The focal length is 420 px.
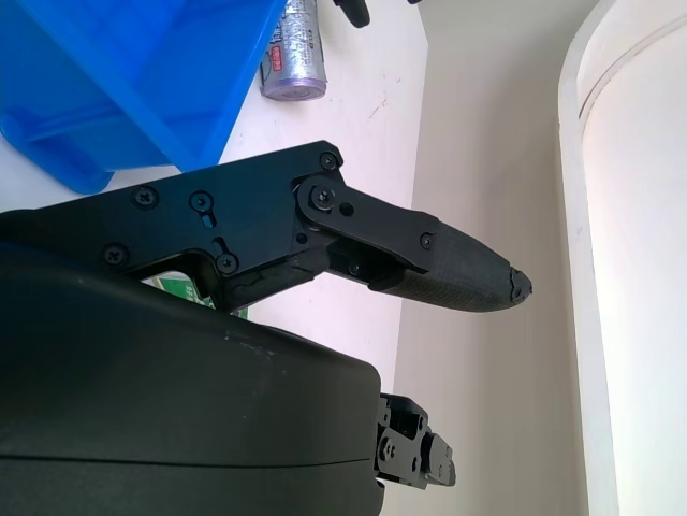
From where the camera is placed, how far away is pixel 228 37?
204 millimetres

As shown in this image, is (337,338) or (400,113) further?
(400,113)

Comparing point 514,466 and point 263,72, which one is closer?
point 263,72

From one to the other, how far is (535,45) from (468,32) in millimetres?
178

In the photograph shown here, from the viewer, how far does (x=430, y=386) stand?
2.504 feet

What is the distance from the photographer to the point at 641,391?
0.64 metres

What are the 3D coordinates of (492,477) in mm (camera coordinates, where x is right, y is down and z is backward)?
(225, 352, -674)

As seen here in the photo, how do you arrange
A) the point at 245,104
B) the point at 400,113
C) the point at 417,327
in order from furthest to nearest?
the point at 417,327 > the point at 400,113 > the point at 245,104

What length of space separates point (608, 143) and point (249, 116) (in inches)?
30.26

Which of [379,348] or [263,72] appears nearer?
[263,72]

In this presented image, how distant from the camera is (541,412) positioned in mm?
693

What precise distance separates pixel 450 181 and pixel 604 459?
0.59 m

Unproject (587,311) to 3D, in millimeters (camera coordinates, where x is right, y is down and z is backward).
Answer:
(339, 75, -605)

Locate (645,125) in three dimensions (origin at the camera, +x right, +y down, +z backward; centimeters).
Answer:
(55.8, -25.4, -79.5)

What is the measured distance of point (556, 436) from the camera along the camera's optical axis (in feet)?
2.20

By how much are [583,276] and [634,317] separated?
15.0cm

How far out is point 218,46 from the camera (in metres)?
0.20

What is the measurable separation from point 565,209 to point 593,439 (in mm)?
340

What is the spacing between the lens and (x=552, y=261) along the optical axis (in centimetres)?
78.2

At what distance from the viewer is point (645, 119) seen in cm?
79.9

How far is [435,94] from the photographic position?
3.400 feet

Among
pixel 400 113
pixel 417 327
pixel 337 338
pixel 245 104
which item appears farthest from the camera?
pixel 417 327

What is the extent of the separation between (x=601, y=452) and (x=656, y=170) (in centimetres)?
52.1
